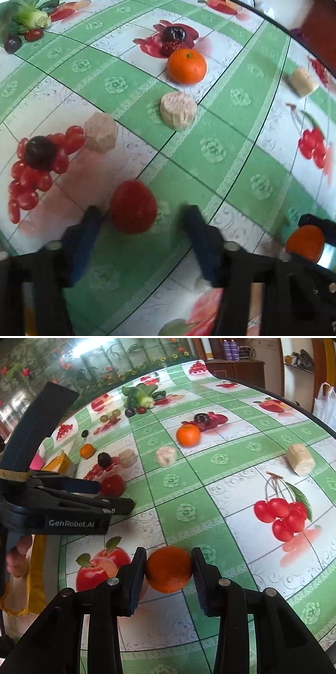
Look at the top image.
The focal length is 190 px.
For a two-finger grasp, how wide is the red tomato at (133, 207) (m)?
0.03m
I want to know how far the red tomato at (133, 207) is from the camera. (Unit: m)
0.10m
